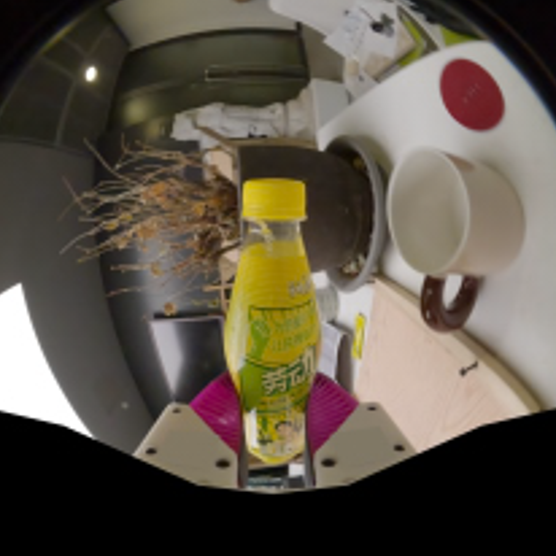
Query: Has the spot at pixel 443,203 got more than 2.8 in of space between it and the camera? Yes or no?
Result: yes
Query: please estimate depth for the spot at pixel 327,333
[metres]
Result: 0.548 m
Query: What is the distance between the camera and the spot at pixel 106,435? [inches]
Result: 63.1 in
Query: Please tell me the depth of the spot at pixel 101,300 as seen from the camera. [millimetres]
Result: 2206 mm
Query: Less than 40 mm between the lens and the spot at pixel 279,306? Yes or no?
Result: no
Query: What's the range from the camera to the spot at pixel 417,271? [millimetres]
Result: 140 mm
